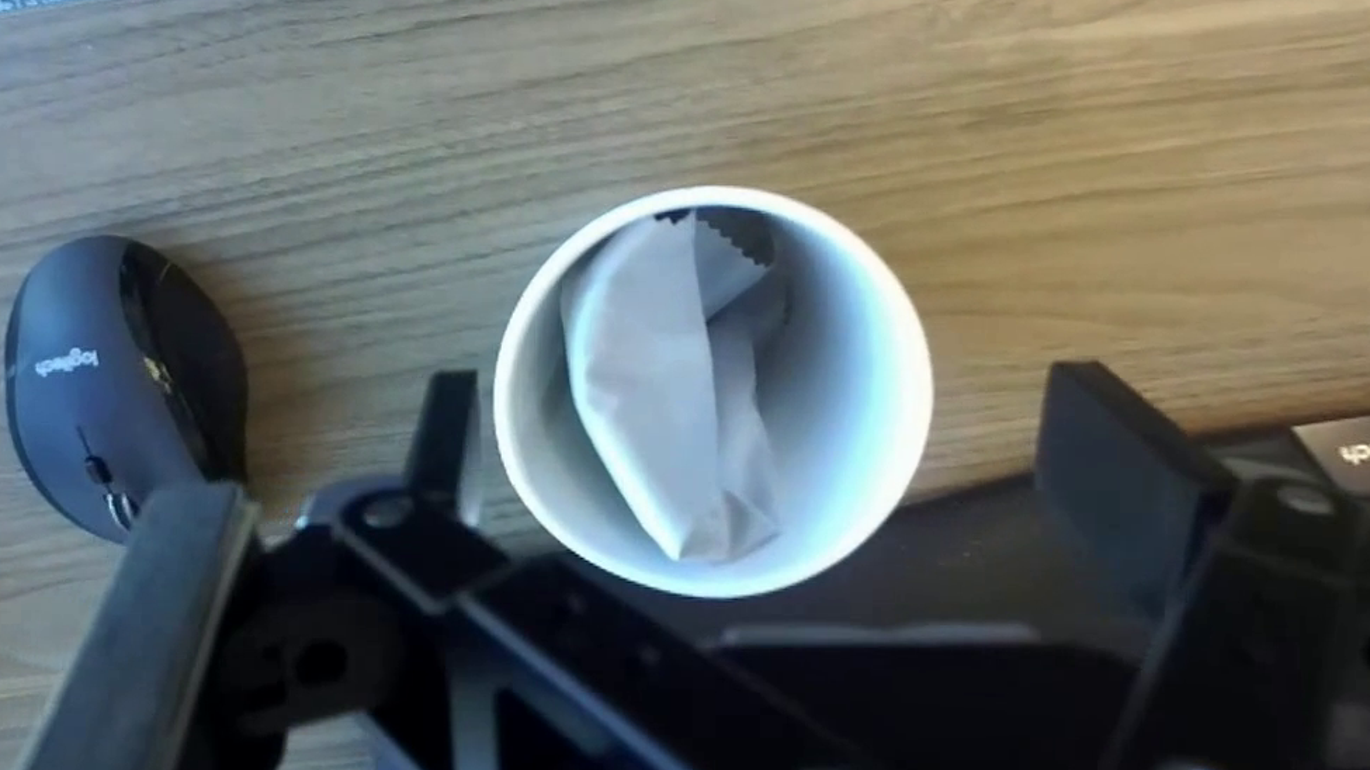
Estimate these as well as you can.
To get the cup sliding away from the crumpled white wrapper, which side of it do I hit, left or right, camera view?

left

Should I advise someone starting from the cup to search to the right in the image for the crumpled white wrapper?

no

